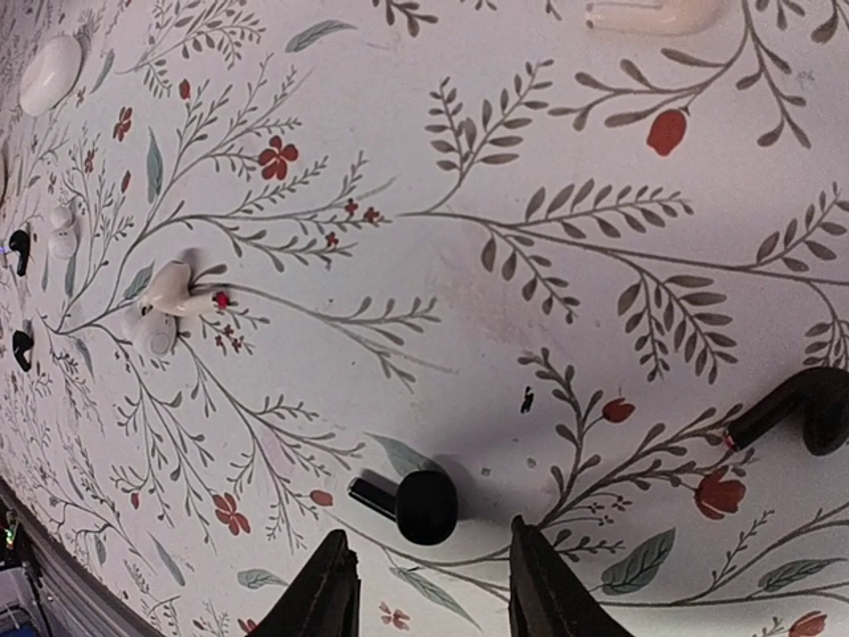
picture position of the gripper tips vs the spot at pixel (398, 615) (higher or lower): higher
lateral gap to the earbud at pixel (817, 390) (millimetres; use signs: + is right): +79
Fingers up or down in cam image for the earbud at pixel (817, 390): up
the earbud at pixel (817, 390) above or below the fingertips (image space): above
